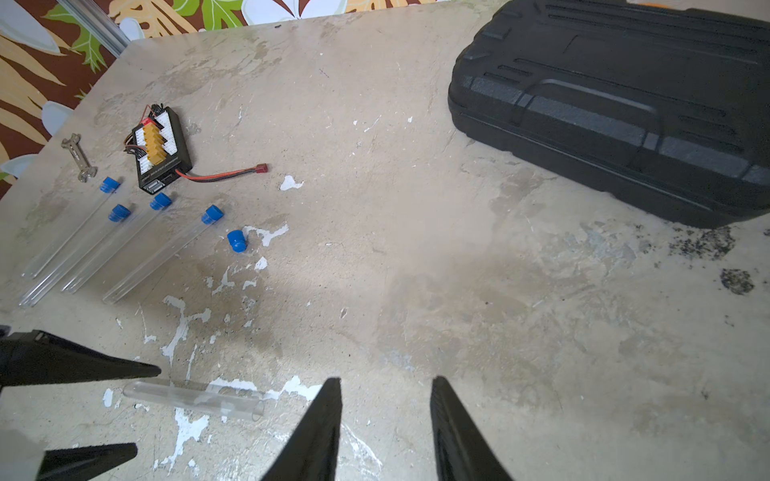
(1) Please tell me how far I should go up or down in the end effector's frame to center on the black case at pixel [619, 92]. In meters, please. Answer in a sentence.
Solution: You need 0.090 metres up.
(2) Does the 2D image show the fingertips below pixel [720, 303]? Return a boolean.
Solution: True.
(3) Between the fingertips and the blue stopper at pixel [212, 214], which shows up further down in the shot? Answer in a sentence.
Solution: The fingertips are further down in the shot.
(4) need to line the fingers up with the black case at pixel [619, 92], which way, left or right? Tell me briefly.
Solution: Right, judging by the image.
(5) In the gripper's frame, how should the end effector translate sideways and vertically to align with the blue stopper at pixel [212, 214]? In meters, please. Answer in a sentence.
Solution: It's 0.206 metres left and 0.031 metres down.
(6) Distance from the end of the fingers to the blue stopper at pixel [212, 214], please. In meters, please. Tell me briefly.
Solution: roughly 0.315 metres
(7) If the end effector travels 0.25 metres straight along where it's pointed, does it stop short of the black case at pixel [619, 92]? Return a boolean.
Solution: False
